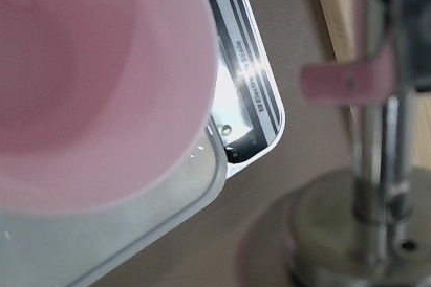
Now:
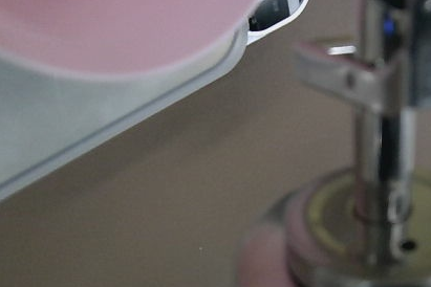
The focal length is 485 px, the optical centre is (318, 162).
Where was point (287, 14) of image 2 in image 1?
[265, 145]
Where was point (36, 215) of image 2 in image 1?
out of view
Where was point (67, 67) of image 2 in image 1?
[37, 208]
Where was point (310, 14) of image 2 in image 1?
[291, 142]
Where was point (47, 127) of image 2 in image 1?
[48, 269]
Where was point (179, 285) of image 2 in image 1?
out of view
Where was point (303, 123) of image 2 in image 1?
hidden
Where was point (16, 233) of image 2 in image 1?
out of view
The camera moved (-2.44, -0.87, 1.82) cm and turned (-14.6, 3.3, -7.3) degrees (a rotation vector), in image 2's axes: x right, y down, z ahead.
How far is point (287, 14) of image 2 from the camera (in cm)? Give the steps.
In image 1: (265, 145)
Lens distortion: small
Corrected for the turn = (265, 145) rotated by (14.6, -3.3, 7.3) degrees = (244, 8)
Disparity in x = 244 - 287 = -43 px
Pixels from centre = 244 - 318 = -74 px
Depth = (focal length * move right - pixels from centre * move ahead) / disparity = (485 * (-2.44) - (-74) * 1.82) / (-43) = (-1183.4 - (-134.68)) / (-43) = -1048.72 / (-43) = 24.4 cm
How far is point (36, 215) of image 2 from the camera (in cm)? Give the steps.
In image 1: out of view, so can't triangulate
Estimated depth: about 22.4 cm
